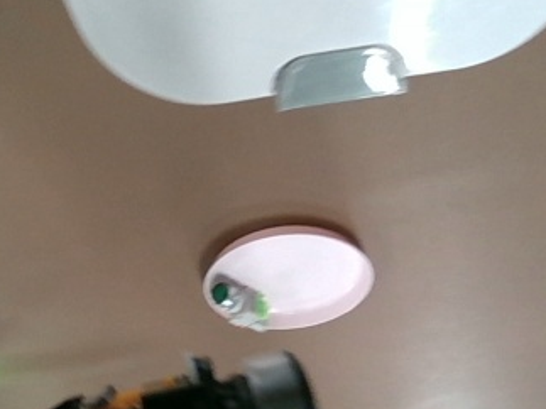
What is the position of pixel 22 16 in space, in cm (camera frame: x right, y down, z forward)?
(-17.4, -13.0, 46.7)

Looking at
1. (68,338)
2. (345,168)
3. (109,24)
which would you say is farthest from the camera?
(68,338)

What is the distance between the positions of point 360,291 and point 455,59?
0.431 meters

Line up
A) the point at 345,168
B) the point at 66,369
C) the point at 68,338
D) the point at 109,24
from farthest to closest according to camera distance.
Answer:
the point at 66,369
the point at 68,338
the point at 345,168
the point at 109,24

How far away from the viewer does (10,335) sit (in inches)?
30.79

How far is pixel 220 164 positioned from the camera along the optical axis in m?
0.588

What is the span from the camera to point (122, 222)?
0.638 metres

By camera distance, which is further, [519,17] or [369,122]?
[369,122]

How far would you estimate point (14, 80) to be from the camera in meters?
0.506

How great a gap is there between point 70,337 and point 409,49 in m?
0.612

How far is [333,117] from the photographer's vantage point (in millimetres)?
556

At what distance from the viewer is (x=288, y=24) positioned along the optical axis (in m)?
0.308

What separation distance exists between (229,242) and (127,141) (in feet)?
0.538

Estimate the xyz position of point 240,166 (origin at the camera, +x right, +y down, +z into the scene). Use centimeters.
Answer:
(-2.9, -3.3, 59.2)

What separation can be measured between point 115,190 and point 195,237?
100 mm

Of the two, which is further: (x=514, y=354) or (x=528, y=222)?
(x=514, y=354)

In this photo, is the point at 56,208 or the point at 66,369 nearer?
the point at 56,208

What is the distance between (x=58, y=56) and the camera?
493 millimetres

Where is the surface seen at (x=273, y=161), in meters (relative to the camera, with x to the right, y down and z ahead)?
(0.000, -0.037, 0.589)

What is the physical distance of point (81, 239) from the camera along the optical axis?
2.137ft

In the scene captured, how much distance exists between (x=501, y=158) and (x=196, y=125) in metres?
0.276

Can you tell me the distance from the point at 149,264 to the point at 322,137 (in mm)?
242

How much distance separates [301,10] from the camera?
0.303 metres
